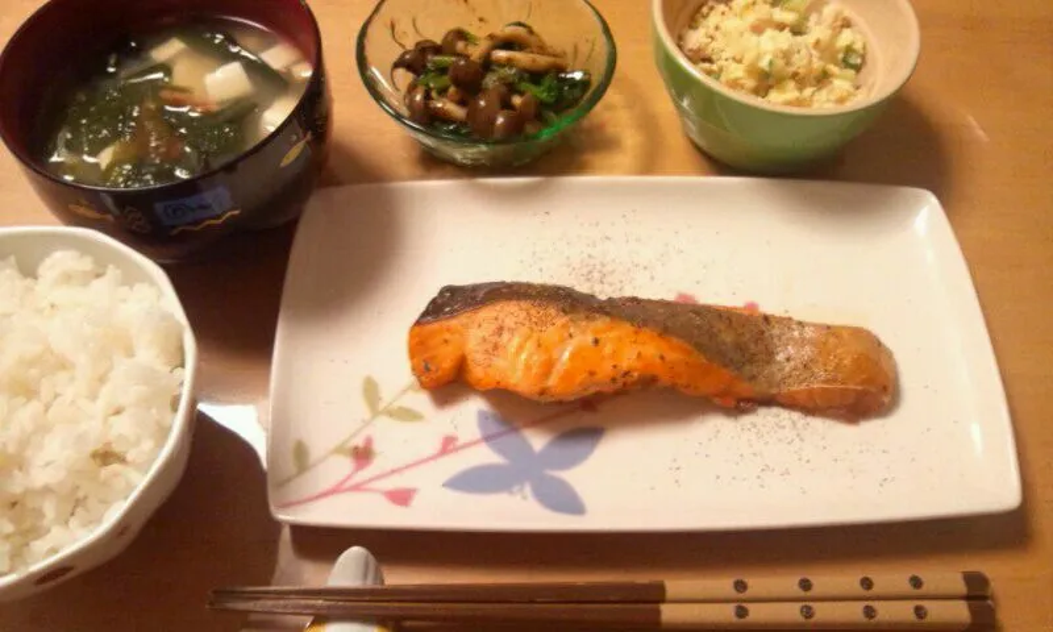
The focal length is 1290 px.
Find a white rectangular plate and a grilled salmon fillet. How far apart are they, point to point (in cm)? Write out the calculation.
White rectangular plate: at (631, 436), depth ≈ 40.2 cm
Grilled salmon fillet: at (642, 350), depth ≈ 39.8 cm
Gap across the image ≈ 2.7 cm
Depth gap = 40.2 - 39.8 = 0.4 cm
Straight-line distance = sqrt(gap across the image^2 + depth gap^2) = sqrt(2.7^2 + 0.4^2) = 2.7 cm
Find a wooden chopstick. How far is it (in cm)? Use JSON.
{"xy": [661, 587], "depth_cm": 36.8}
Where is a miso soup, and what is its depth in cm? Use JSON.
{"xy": [174, 104], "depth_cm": 42.6}
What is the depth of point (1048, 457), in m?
0.407
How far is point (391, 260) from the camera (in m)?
0.439
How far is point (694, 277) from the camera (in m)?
0.438
